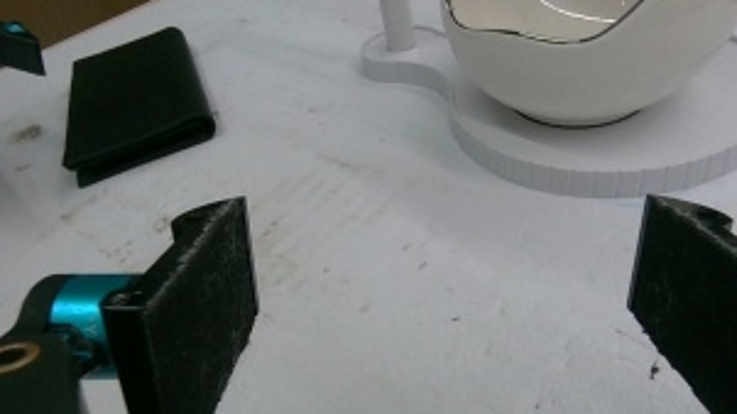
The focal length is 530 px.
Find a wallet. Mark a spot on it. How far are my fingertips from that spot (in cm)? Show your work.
Where the fingertips would meet: at (443, 290), depth ~ 11.2 cm
Wallet: at (133, 94), depth ~ 37.6 cm
Forward = object depth - fingertip depth = 37.6 - 11.2 = 26.4 cm
Right of the fingertips ~ -19.9 cm
Down from the fingertips ~ -12.4 cm
Distance = sqrt(forward**2 + right**2 + down**2) = sqrt(26.4**2 + (-19.9)**2 + (-12.4)**2) = 35.3 cm
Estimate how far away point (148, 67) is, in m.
0.407
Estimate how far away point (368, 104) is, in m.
0.344
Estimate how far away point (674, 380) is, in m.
0.175
